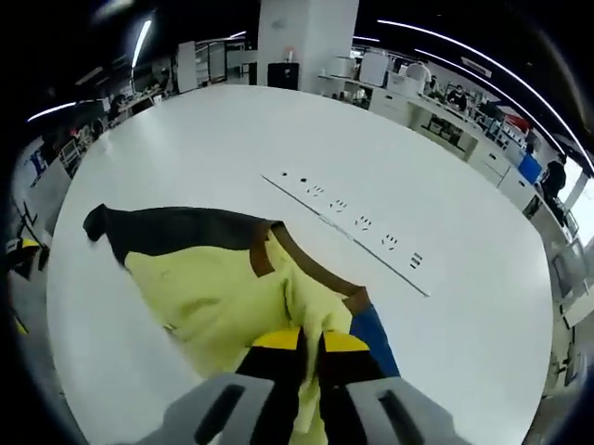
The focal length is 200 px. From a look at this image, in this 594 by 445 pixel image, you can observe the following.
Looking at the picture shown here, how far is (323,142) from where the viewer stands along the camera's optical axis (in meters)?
0.39

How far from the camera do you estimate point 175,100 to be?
820mm

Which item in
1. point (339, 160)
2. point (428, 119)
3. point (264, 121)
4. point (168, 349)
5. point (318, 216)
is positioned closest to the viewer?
point (168, 349)

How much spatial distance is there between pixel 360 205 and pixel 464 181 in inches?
14.40

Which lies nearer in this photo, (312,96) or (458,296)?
(458,296)

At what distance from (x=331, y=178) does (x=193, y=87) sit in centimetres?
580.2

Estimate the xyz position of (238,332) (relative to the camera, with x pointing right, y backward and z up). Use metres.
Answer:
(-0.052, -0.132, -0.073)

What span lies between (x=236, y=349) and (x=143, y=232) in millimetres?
201

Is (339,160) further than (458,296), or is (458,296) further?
(339,160)

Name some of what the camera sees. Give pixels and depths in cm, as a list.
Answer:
- garment (223, 287): 15.9 cm

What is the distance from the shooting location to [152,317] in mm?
141

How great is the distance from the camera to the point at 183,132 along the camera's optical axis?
1.407 ft

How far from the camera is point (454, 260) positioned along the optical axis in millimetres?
223

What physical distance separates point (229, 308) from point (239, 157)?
28.7 cm

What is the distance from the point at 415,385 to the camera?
12.8cm

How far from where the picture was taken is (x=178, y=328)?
0.13 meters

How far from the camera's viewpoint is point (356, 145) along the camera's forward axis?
393 mm

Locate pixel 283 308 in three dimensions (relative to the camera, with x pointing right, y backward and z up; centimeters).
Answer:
(-1.8, -14.6, -5.5)
